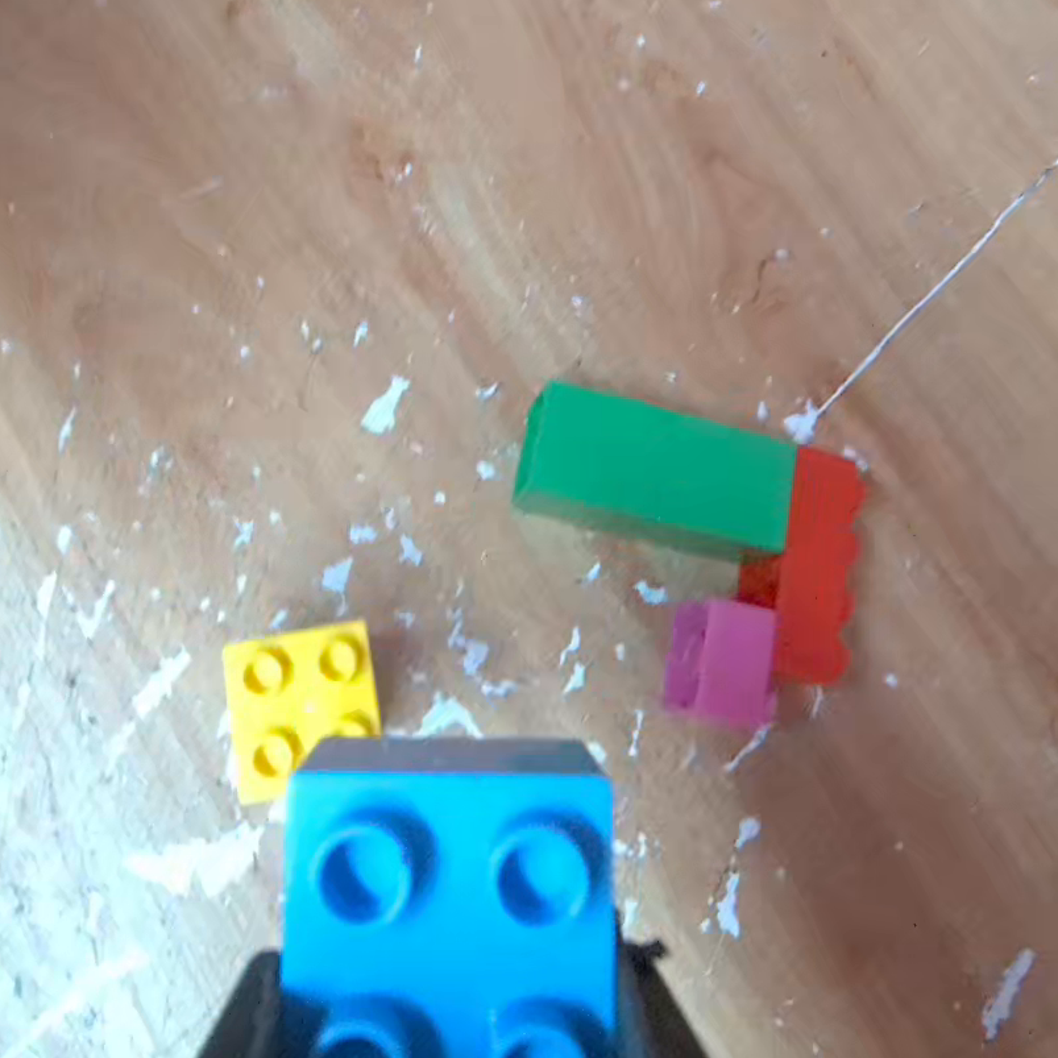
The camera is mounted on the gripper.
- A person facing the same way as the camera: which side of the green brick at pixel column 638, row 471 is the yellow brick at pixel column 295, row 680 on for them, left or right?
= left
- If the green brick at pixel column 638, row 471 rolls and bumps the yellow brick at pixel column 295, row 680, does the yellow brick at pixel column 295, row 680 get pushed right or left as the camera sees it?
= left
